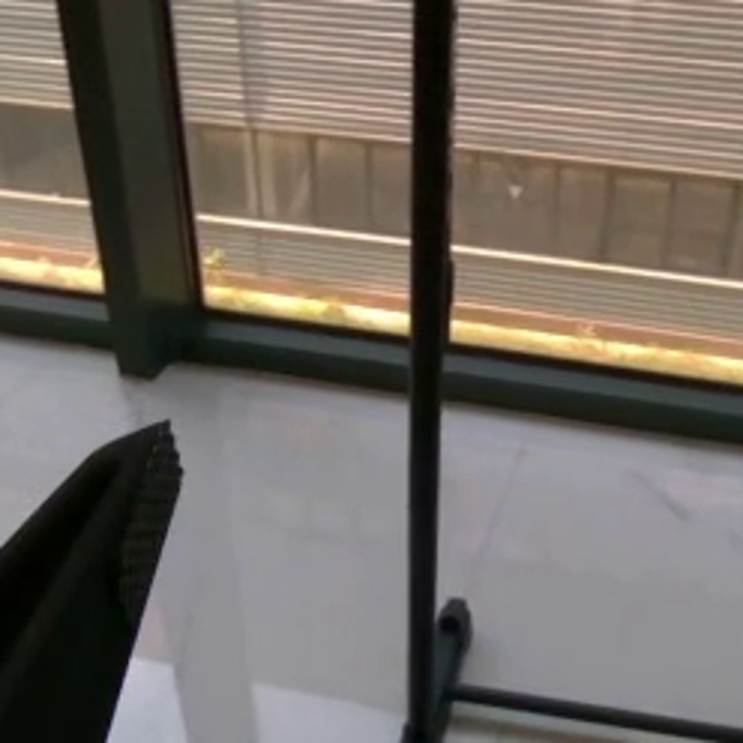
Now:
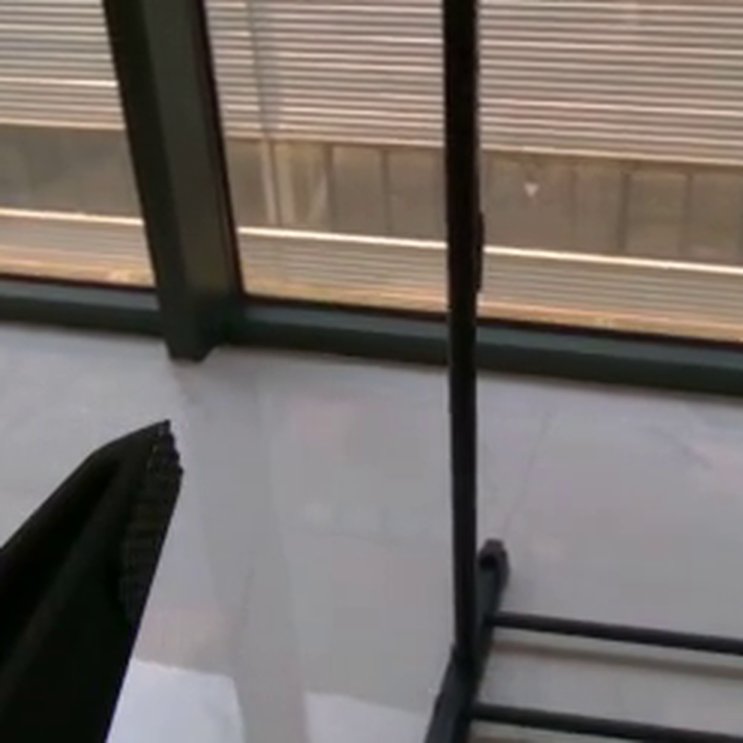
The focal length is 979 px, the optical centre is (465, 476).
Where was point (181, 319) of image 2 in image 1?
[132, 331]
